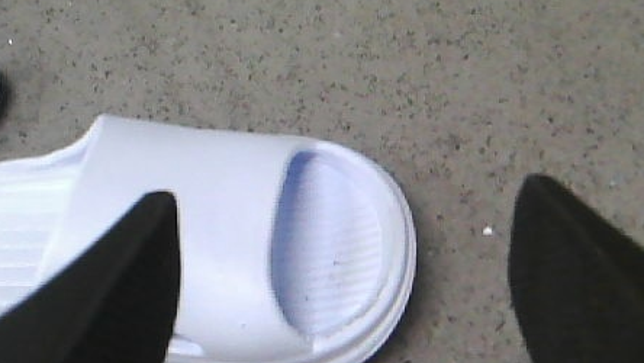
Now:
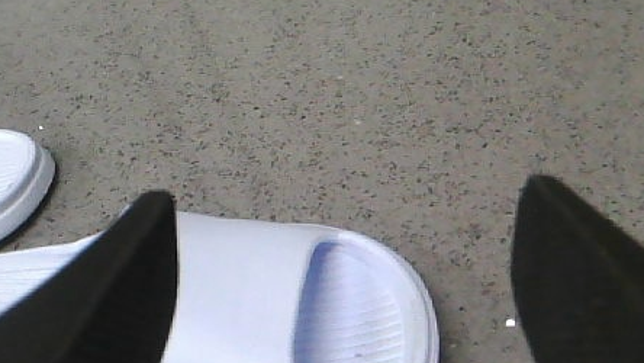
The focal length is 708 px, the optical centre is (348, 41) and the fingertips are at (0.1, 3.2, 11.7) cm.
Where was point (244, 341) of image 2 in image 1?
[220, 250]
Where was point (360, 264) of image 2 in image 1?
[338, 174]
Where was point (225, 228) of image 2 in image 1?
[202, 140]
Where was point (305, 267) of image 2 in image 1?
[282, 177]
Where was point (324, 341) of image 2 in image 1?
[301, 250]
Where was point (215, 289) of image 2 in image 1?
[191, 199]
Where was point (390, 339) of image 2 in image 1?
[368, 246]
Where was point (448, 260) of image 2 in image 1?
[427, 170]
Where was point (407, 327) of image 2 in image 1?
[385, 235]
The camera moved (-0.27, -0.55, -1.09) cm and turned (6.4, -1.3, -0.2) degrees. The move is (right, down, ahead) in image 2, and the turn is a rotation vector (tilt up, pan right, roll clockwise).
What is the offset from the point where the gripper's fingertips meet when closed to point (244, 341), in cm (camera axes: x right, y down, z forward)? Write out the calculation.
In image 1: (220, 250)
Lens distortion: small
With the camera's turn undone = (220, 250) rotated by (-6.4, 1.3, 0.2) degrees = (231, 338)
Shift in x = 231 - 244 = -13 px
Pixels from centre = 231 - 348 = -117 px
Depth = (focal length * move right - pixels from centre * move ahead) / shift = (708 * (-0.27) - (-117) * (-1.09)) / (-13) = (-191.16 - 127.53) / (-13) = -318.69 / (-13) = 24.5 cm
Right of the camera = (x - centre x) * depth / focal length = (244 - 348) * 24.5 / 708 = -3.6 cm
Down from the camera = (y - centre y) * depth / focal length = (341 - 41) * 24.5 / 708 = 10.4 cm
Offset = (right, down, depth) - fingertips = (-3.6, 10.4, 24.5) - (0.1, 3.2, 11.7) = (-3.7, 7.2, 12.8) cm
Would closing now pinch that exact spot? no
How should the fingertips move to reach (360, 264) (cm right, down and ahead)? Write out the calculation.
In image 1: (338, 174)
Lens distortion: small
With the camera's turn undone = (338, 174) rotated by (-6.4, 1.3, 0.2) degrees = (353, 258)
Shift in x = 353 - 360 = -7 px, too small to triangulate
Depth: about 29.1 cm
Right of the camera = (x - centre x) * depth / focal length = (360 - 348) * 29.1 / 708 = 0.5 cm
Down from the camera = (y - centre y) * depth / focal length = (264 - 41) * 29.1 / 708 = 9.2 cm
Offset = (right, down, depth) - fingertips = (0.5, 9.2, 29.1) - (0.1, 3.2, 11.7) = (0.4, 6.0, 17.4) cm
Would closing now pinch that exact spot? no
